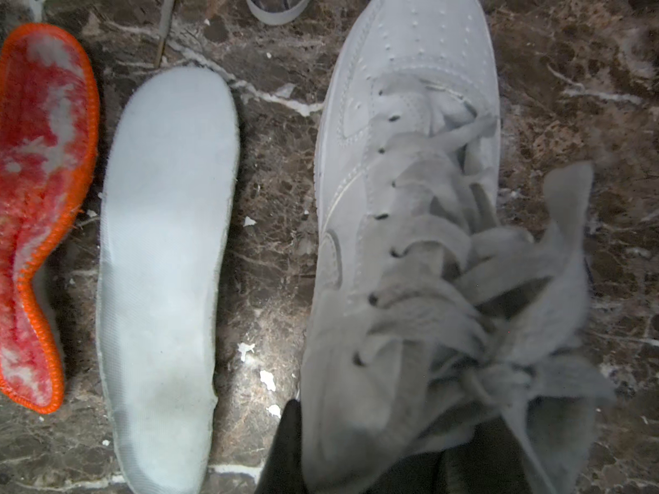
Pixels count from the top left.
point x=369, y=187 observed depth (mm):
91
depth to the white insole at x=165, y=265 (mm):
159
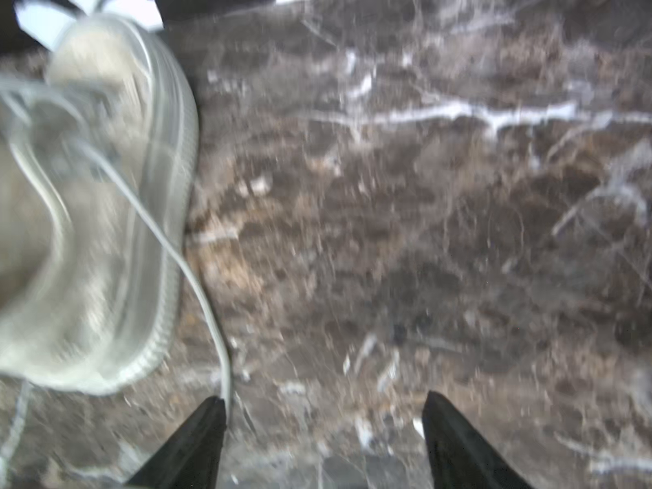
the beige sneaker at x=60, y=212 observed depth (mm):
128
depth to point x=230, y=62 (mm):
238
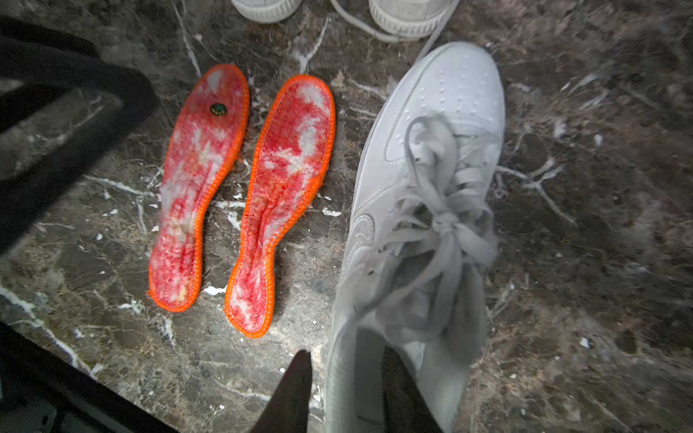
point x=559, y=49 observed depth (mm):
210
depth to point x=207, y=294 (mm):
244
